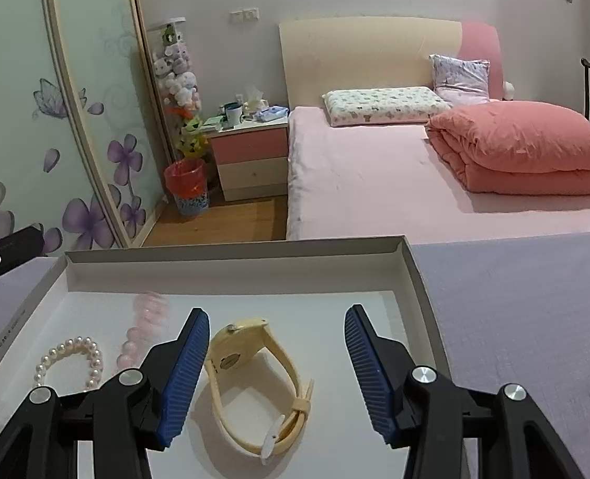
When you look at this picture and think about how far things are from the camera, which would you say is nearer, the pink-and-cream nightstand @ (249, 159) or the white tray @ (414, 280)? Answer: white tray
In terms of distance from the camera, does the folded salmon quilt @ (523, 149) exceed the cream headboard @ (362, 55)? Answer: no
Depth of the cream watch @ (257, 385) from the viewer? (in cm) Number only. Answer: 18.4
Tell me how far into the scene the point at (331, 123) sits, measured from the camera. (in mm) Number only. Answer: 1536
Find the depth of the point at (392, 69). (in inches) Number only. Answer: 67.7
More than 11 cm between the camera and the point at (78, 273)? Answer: yes
